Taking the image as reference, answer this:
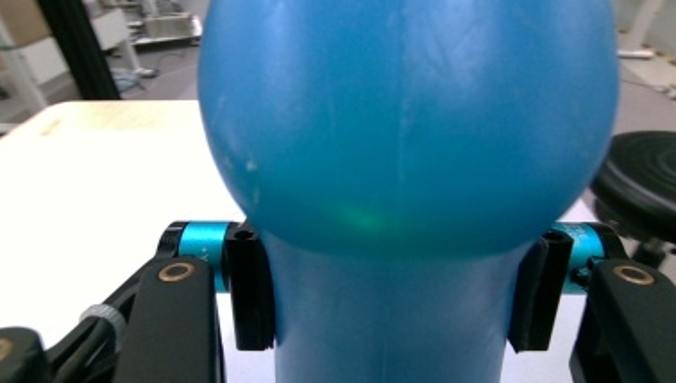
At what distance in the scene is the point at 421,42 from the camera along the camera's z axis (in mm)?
48

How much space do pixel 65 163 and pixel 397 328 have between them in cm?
40.6

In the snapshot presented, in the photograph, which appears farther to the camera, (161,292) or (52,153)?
(52,153)

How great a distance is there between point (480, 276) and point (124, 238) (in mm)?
282

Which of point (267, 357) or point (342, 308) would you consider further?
point (267, 357)

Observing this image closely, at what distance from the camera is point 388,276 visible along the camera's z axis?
6.1 cm

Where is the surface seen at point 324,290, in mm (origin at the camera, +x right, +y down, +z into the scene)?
(-2, 17, 66)

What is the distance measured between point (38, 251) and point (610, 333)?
0.33 meters

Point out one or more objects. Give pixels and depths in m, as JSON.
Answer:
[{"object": "bottle", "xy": [405, 142], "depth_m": 0.051}]

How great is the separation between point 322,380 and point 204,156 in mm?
325

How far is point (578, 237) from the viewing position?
85mm

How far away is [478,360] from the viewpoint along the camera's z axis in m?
0.08

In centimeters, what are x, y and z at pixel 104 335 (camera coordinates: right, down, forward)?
(-4.0, 2.5, 6.7)

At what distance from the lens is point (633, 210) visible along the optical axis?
55.8cm

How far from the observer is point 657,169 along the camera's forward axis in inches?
24.04

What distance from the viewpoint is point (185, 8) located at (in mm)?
3188

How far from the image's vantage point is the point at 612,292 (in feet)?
0.21

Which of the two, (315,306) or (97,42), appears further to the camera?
(97,42)
